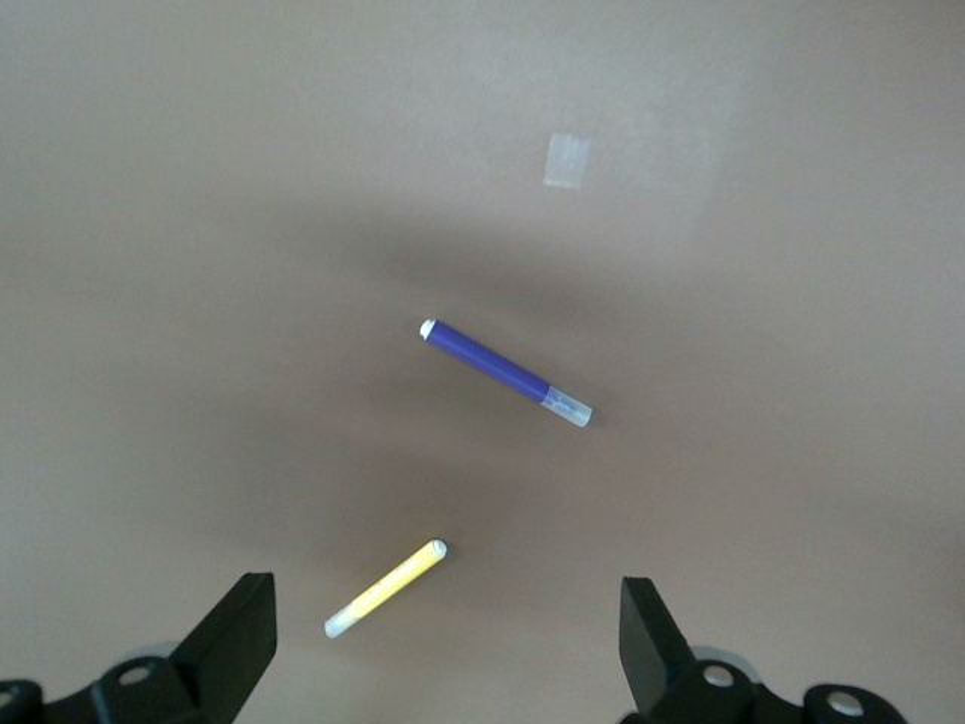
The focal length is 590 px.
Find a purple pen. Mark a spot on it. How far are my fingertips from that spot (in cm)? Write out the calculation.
Where the fingertips would meet: at (450, 589), depth ≈ 16.4 cm
Purple pen: at (438, 332), depth ≈ 40.0 cm
Ahead = object depth - fingertip depth = 40.0 - 16.4 = 23.6 cm
Right of the fingertips ≈ -2.3 cm
Down from the fingertips ≈ -8.7 cm
Distance = sqrt(ahead^2 + right^2 + down^2) = sqrt(23.6^2 + (-2.3)^2 + (-8.7)^2) = 25.3 cm
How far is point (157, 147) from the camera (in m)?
0.374
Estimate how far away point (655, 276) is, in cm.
38.3
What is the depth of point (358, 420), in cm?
43.1
